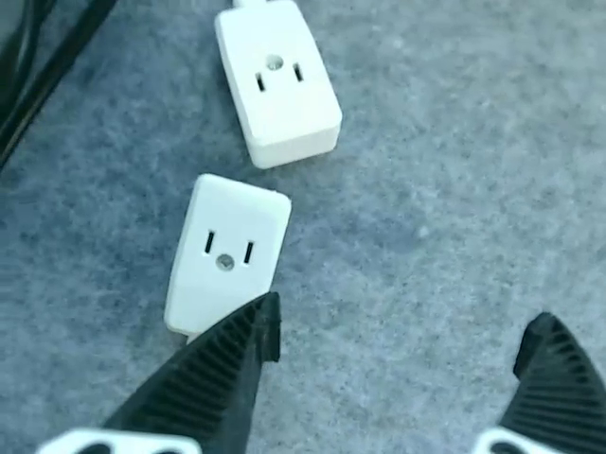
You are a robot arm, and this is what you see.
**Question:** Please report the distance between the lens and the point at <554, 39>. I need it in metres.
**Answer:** 0.175 m

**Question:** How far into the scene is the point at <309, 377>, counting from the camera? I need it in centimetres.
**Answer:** 15.2 cm

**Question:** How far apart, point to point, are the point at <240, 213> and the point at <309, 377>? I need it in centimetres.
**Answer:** 6.5 cm

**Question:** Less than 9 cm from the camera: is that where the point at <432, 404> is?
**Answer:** Nope

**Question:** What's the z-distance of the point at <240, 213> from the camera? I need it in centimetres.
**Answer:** 13.3 cm

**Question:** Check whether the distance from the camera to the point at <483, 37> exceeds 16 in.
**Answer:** Nope

